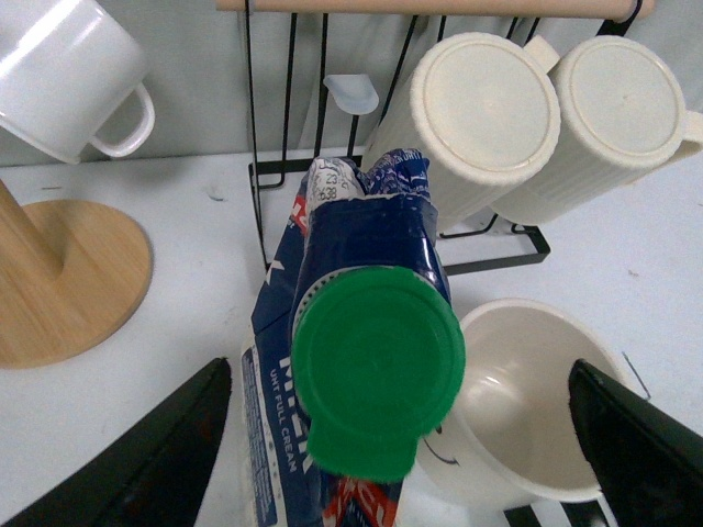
Input: the surface at column 29, row 80 vs the surface at column 344, row 258, which is further away
A: the surface at column 344, row 258 B: the surface at column 29, row 80
Output: B: the surface at column 29, row 80
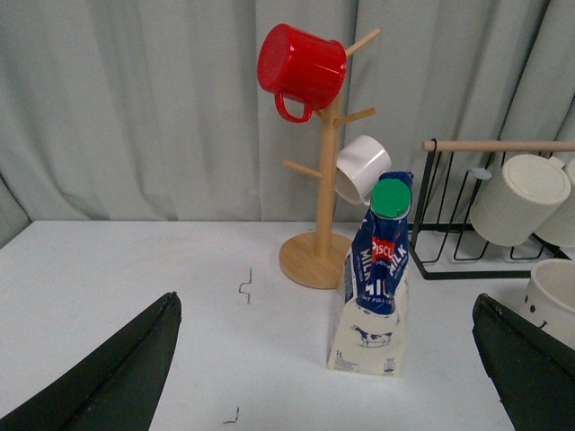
Input: the surface at column 256, row 22 vs the surface at column 503, row 156, which is further away
A: the surface at column 503, row 156 B: the surface at column 256, row 22
Output: A: the surface at column 503, row 156
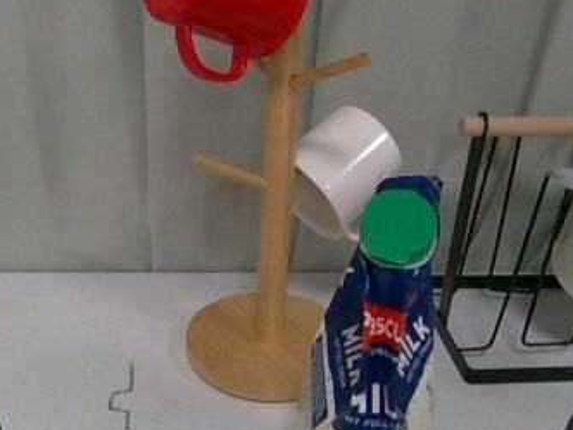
Input: the surface at column 318, row 413 vs the surface at column 223, row 411, which is further away
A: the surface at column 318, row 413 B: the surface at column 223, row 411
Output: B: the surface at column 223, row 411
